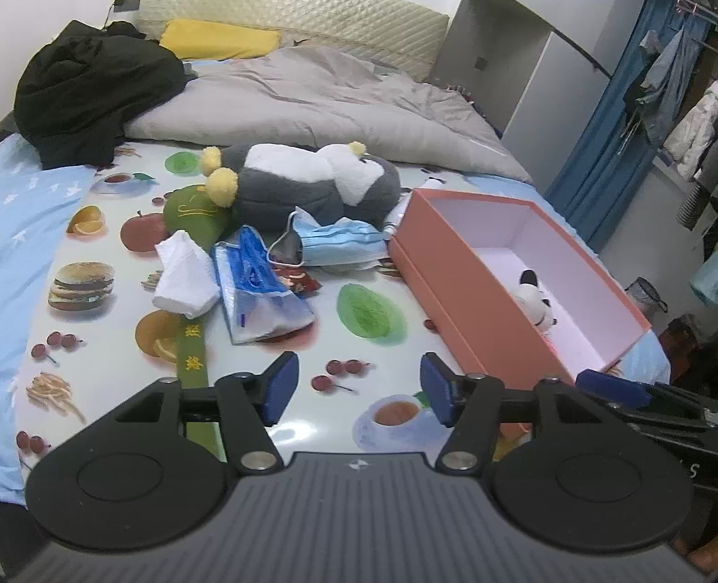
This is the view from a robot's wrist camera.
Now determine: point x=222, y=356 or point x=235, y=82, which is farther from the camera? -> point x=235, y=82
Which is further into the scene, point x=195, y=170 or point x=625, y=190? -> point x=625, y=190
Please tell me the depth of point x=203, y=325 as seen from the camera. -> about 0.325 m
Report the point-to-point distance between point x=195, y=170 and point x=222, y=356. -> about 0.397 m
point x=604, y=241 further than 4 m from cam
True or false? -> false
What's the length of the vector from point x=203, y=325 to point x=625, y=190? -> about 2.586 m
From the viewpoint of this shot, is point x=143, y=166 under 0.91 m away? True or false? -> true
